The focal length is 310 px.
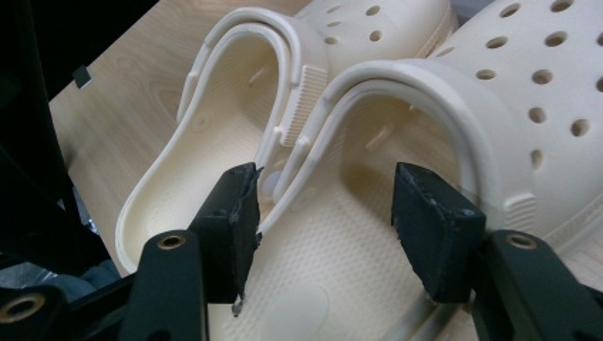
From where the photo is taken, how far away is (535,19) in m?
0.135

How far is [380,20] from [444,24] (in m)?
0.046

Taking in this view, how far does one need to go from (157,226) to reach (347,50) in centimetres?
14.4

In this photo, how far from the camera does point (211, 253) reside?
0.077 m

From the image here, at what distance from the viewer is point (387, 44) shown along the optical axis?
15.6 centimetres

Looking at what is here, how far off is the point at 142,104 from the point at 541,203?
0.346 meters

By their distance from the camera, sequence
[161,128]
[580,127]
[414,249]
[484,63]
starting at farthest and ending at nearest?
[161,128] > [484,63] > [580,127] > [414,249]

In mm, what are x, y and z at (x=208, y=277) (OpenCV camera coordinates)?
(-23, 27, 78)

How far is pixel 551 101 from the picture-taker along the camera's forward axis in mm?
117

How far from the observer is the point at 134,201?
0.179 meters

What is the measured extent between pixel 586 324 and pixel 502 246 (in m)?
0.017

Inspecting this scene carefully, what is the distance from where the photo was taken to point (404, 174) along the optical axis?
0.303 feet

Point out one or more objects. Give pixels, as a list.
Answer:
- footbed (356, 262)

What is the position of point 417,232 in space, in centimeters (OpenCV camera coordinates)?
(3.1, 1.6, 8.2)

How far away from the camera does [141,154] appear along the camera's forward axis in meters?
0.291

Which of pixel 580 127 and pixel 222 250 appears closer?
pixel 222 250

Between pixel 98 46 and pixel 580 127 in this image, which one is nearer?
pixel 580 127

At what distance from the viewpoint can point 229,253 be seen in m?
0.076
